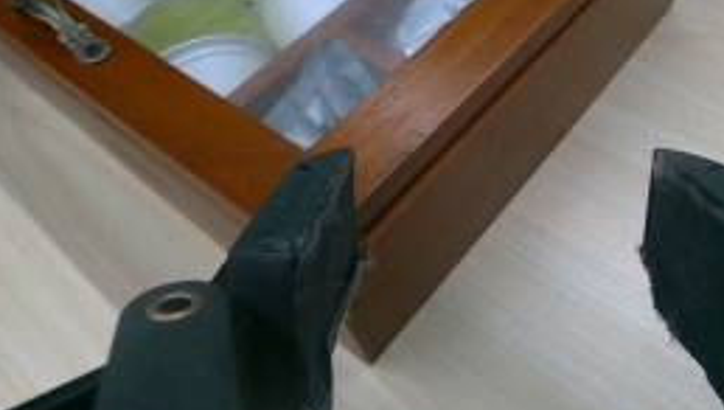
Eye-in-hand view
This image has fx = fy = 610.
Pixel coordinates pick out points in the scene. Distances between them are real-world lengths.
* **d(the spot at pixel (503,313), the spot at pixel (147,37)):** 0.14 m
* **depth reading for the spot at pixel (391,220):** 0.15 m
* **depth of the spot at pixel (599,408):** 0.16 m
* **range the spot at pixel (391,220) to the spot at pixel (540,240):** 0.07 m
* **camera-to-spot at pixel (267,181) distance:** 0.15 m
